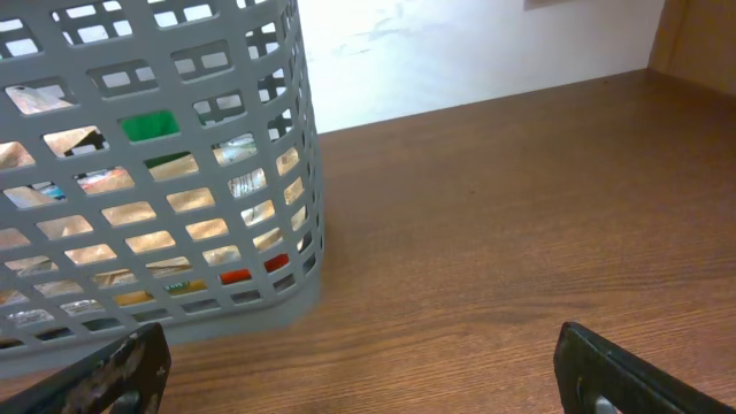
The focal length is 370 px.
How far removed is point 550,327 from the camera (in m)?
0.268

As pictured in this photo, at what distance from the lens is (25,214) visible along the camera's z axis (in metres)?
0.199

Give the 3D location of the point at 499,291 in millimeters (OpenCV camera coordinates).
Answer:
(109, 69, 301)

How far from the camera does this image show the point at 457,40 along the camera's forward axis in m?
0.562

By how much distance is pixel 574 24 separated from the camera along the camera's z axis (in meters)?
0.570

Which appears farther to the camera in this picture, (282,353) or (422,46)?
(422,46)

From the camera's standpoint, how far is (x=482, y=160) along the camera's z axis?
0.467 metres

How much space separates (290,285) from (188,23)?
0.192 m

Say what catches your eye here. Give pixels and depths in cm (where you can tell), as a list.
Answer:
- container wall [151,173]
- white wall [461,46]: 56.7 cm

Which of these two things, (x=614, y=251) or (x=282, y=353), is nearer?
(x=282, y=353)

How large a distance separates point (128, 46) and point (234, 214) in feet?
0.347

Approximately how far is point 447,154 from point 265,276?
31.2cm

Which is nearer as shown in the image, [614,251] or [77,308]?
[77,308]

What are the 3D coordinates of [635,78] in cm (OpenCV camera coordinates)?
(43.9, -20.6, 59.9)

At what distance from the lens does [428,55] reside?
1.863 ft

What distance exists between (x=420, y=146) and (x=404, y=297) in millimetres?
270

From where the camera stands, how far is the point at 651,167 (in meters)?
0.402

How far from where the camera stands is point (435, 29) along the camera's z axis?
54.8 cm
